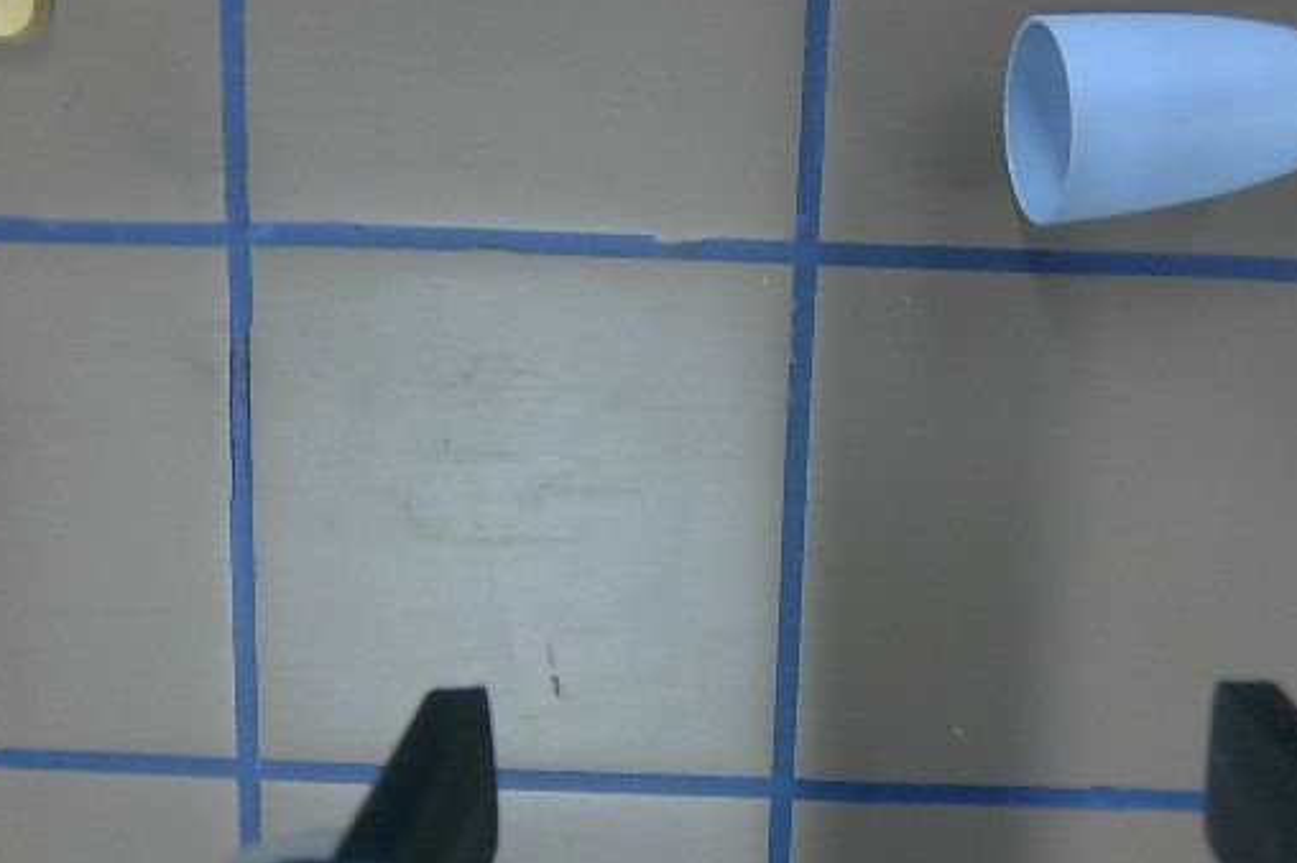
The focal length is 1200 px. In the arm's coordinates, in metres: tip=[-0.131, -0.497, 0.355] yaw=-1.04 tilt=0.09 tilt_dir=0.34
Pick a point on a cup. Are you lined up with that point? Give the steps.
Cup: pixel (1132, 111)
Where the gripper would land: (797, 410)
Error right in the image ≈ 0.118 m
Error up in the image ≈ 0.112 m
Image right, in the arm's axes = (cos(yaw), sin(yaw)) = (cos(-1.04), sin(-1.04)) = (0.506, -0.862)
Image up, in the arm's axes = (-sin(yaw), cos(yaw)) = (0.862, 0.506)
Move = error right × image right + error up × image up = 0.118 × (0.506, -0.862) + 0.112 × (0.862, 0.506) = (0.156, -0.045) m
New position = tip + move = (-0.131, -0.497) + (0.156, -0.045) = (0.025, -0.542) m
Length of the move = √(0.156² + (-0.045)²) = 0.162 m
Lined up (within 0.02 m)? 0.162 ≥ 0.02, so no
